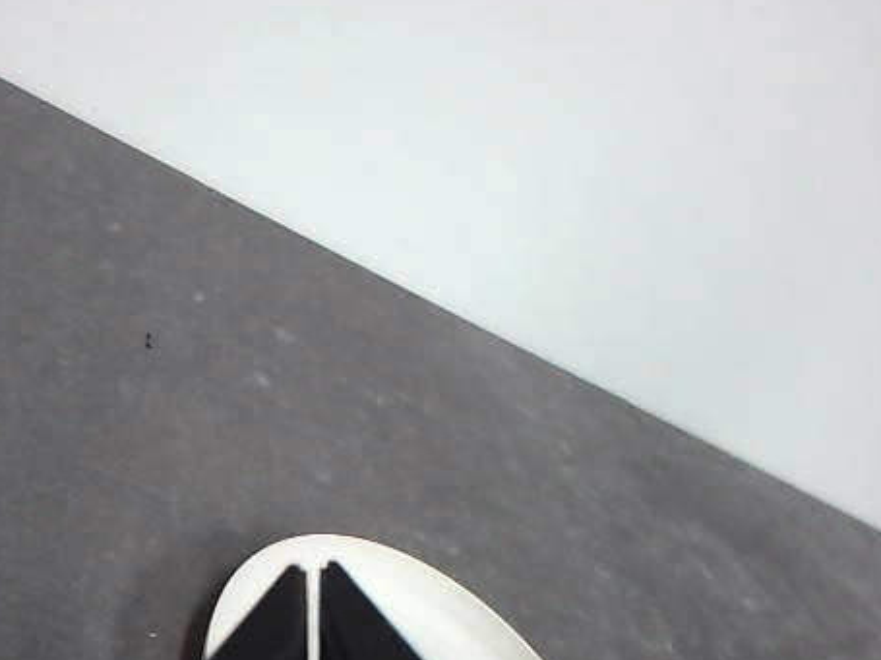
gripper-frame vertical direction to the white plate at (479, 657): down
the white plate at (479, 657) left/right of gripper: right
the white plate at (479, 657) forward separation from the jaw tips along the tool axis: 25.3 cm
